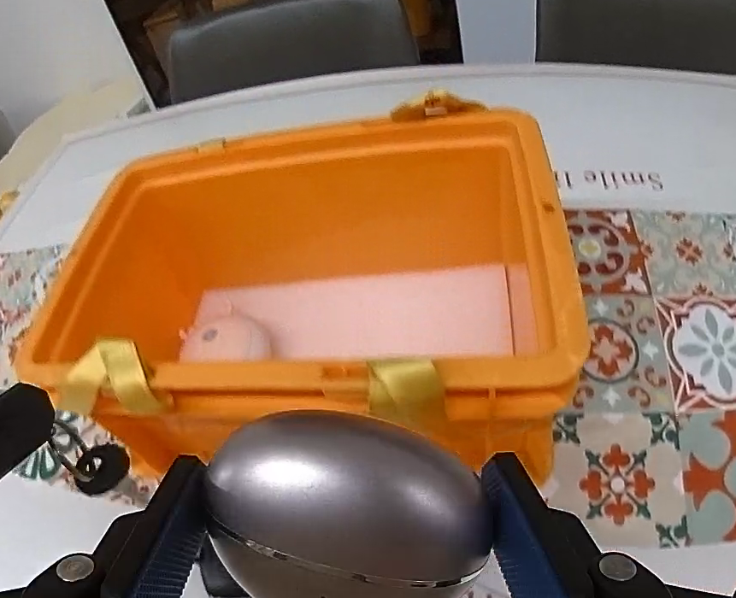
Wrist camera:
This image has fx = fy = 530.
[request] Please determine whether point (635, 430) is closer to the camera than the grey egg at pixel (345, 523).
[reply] nope
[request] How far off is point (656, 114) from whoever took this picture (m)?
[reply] ~0.521 meters
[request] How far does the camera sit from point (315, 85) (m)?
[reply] ~0.678 meters
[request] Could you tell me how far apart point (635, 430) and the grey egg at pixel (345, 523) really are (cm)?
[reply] ~28.8 centimeters
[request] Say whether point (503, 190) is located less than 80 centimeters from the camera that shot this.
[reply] yep
